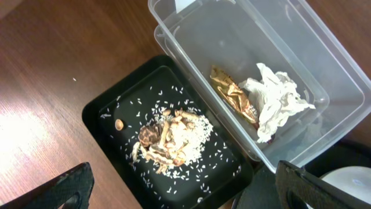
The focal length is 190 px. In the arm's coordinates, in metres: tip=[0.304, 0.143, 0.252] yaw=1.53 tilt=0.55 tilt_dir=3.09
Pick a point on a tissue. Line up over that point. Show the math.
Tissue: pixel (278, 99)
Going straight down, the gripper lands at: (184, 136)
Error right in the image: about 0.155 m
Error up in the image: about 0.065 m
Image right, in the arm's axes = (cos(yaw), sin(yaw)) = (cos(1.53), sin(1.53)) = (0.041, 0.999)
Image up, in the arm's axes = (-sin(yaw), cos(yaw)) = (-0.999, 0.041)
Move = error right * image right + error up * image up = 0.155 * (0.041, 0.999) + 0.065 * (-0.999, 0.041) = (-0.059, 0.158) m
New position = tip + move = (0.304, 0.143) + (-0.059, 0.158) = (0.245, 0.301) m
Length of the move = sqrt((-0.059)^2 + 0.158^2) = 0.169 m
Lined up to begin with (within 0.02 m)? 0.169 >= 0.02, so no
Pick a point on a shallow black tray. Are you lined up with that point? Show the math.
Shallow black tray: pixel (107, 113)
Going straight down, the gripper lands at: (184, 136)
Error right in the image: about -0.149 m
Error up in the image: about 0.042 m
Image right, in the arm's axes = (cos(yaw), sin(yaw)) = (cos(1.53), sin(1.53)) = (0.041, 0.999)
Image up, in the arm's axes = (-sin(yaw), cos(yaw)) = (-0.999, 0.041)
Move = error right * image right + error up * image up = -0.149 * (0.041, 0.999) + 0.042 * (-0.999, 0.041) = (-0.048, -0.147) m
New position = tip + move = (0.304, 0.143) + (-0.048, -0.147) = (0.256, -0.004) m
Length of the move = sqrt((-0.048)^2 + (-0.147)^2) = 0.155 m
Lined up (within 0.02 m)? 0.155 >= 0.02, so no
